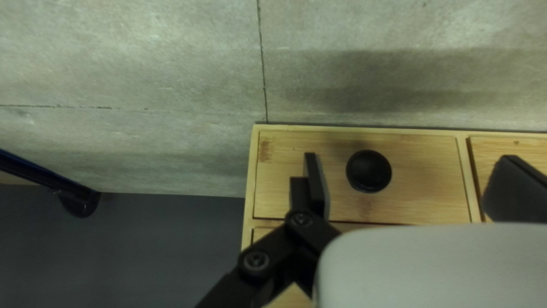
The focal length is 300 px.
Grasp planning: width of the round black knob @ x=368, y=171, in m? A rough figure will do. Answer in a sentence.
The round black knob @ x=368, y=171 measures 0.03 meters across.

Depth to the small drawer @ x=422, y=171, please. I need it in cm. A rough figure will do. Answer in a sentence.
From the lens, the small drawer @ x=422, y=171 is about 22 centimeters away.

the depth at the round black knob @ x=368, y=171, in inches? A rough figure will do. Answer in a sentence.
The round black knob @ x=368, y=171 appears at a camera distance of 8 inches.

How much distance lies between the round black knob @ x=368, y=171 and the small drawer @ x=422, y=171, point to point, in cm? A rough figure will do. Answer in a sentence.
The round black knob @ x=368, y=171 and the small drawer @ x=422, y=171 are 5 centimeters apart.

